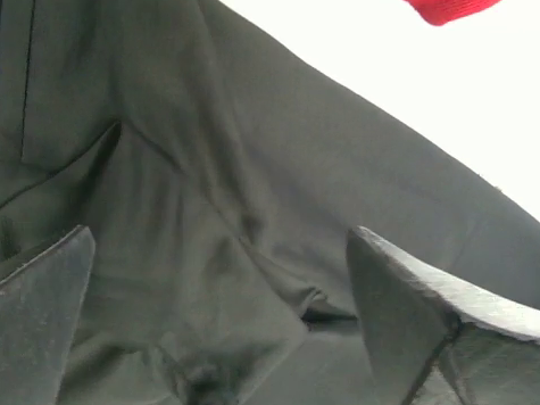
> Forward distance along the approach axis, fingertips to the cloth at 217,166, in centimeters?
5.3 cm
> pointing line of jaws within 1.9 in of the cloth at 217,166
yes
